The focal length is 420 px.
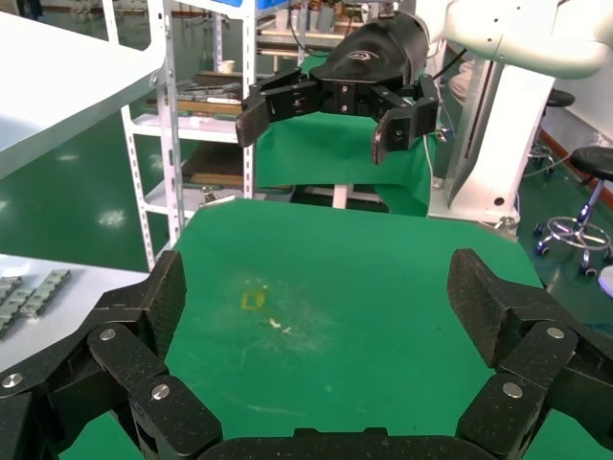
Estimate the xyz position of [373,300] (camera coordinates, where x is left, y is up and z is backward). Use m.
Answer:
(-0.103, -0.110, -0.653)

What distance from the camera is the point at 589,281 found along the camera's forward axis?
2583 millimetres

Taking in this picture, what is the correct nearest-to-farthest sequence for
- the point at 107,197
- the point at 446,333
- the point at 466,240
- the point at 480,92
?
the point at 446,333
the point at 466,240
the point at 480,92
the point at 107,197

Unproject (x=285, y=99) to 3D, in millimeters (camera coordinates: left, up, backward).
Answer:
(18, 113, -360)

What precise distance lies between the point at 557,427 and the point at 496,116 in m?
1.969

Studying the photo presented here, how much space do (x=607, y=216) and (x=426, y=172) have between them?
8.609 ft

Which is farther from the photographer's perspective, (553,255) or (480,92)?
(553,255)

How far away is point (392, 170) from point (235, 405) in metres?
1.329

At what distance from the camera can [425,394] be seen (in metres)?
0.517

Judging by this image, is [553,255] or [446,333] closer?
[446,333]

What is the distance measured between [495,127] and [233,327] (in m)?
2.048

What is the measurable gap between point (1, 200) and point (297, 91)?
298.9 centimetres

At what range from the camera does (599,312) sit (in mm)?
2352

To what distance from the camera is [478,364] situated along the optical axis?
56.4 cm

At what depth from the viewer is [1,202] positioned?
8.483 ft

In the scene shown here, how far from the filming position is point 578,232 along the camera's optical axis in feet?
9.440

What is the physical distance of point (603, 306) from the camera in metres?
2.396

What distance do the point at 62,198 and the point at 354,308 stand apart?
2.665 meters

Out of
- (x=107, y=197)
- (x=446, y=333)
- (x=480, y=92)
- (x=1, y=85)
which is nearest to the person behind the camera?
(x=1, y=85)

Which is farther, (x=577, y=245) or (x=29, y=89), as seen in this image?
(x=577, y=245)

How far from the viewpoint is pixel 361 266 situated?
28.46 inches

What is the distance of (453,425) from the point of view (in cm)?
48.6

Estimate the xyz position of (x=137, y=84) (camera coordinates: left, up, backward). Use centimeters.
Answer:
(22.3, 19.2, -54.0)
